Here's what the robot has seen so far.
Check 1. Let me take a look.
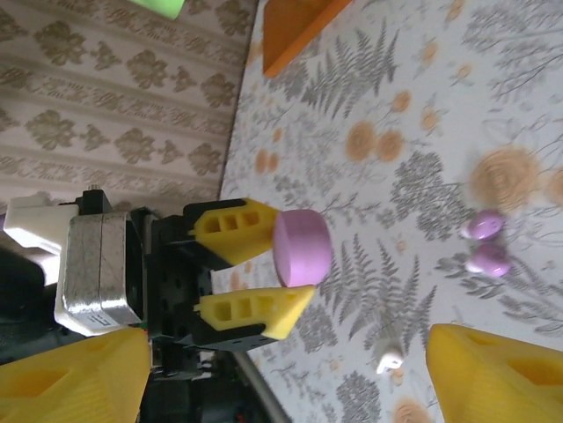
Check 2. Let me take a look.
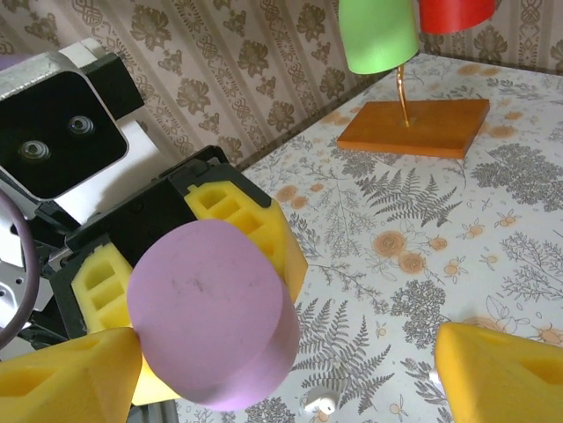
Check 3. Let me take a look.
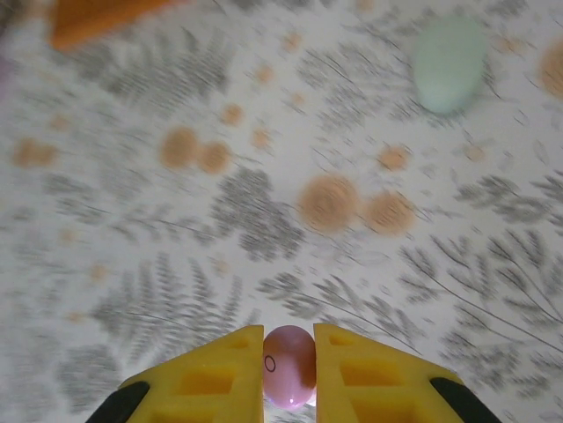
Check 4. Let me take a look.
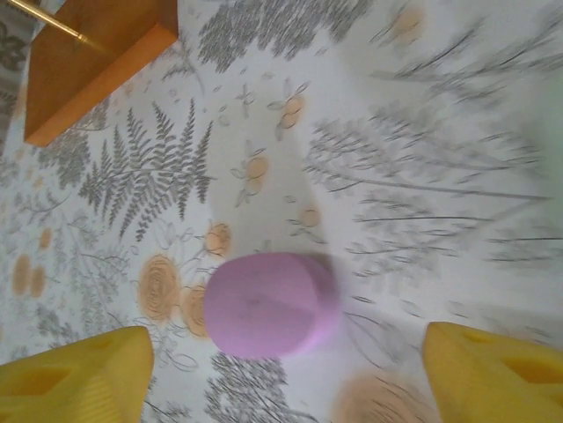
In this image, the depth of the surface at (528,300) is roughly 10.7 cm.
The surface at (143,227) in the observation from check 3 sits 29.5 cm from the camera.
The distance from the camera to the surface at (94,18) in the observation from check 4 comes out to 28.7 cm.
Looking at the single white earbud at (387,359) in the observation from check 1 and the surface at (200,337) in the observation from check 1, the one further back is the single white earbud at (387,359) in the observation from check 1.
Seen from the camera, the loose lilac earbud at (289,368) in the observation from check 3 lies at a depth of 8.3 cm.
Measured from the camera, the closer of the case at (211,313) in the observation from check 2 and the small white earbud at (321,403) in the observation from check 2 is the case.
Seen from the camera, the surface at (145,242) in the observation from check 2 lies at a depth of 15.1 cm.
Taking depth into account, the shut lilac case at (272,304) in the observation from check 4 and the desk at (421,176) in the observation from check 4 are 7.5 cm apart.
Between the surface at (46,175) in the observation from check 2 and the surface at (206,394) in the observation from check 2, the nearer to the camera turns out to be the surface at (206,394) in the observation from check 2.
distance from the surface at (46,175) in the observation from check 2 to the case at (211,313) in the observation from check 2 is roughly 8.7 cm
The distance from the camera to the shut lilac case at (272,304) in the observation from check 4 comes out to 13.0 cm.
